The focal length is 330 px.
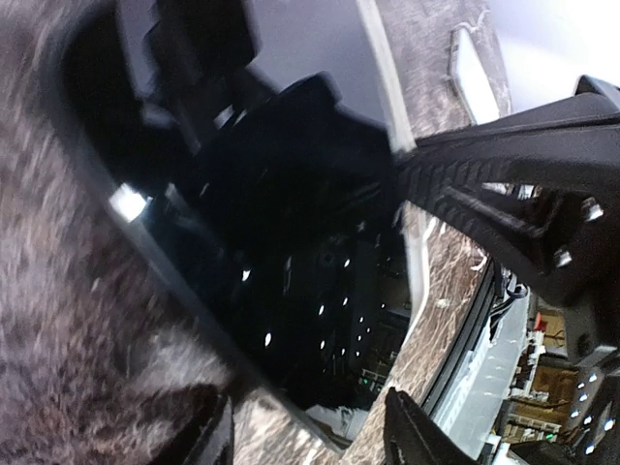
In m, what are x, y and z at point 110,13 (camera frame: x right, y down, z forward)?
(-0.049, -0.056, 0.062)

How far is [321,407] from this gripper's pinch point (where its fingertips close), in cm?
3.8

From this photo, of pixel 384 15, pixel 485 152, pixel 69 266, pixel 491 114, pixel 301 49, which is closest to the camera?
pixel 69 266

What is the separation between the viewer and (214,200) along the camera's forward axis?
0.292 ft

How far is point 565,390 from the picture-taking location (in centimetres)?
295.4

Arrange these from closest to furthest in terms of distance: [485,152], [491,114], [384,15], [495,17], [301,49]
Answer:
[485,152], [301,49], [384,15], [491,114], [495,17]

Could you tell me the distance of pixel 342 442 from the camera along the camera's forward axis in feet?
0.470

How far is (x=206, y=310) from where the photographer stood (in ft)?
0.296

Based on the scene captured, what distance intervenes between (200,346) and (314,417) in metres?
0.066

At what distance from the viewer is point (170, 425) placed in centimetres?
8.3

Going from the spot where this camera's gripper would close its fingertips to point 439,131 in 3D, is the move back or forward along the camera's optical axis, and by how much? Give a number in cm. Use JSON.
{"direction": "forward", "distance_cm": 10.3}

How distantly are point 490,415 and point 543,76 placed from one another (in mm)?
615

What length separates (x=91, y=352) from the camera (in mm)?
67

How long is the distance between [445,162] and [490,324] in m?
0.354

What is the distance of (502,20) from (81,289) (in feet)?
1.850

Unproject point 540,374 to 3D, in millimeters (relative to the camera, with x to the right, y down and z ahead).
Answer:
(3204, 1893, 3404)

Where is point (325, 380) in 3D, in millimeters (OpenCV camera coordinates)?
(10, 59, 126)

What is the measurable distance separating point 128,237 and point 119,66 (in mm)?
43

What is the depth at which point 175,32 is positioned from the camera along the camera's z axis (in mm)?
75

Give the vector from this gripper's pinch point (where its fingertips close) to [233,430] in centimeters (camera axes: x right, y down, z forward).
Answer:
(-2.6, 1.5, 0.8)

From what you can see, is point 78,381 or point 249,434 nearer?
point 78,381

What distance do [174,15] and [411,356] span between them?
205 millimetres

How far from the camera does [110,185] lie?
0.069 metres

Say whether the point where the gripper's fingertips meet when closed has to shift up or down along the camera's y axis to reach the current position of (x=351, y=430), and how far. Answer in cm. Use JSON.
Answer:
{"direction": "down", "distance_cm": 4.4}

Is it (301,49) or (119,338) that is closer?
(119,338)

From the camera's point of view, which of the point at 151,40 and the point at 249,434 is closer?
the point at 151,40

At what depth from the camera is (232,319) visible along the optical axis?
0.096m
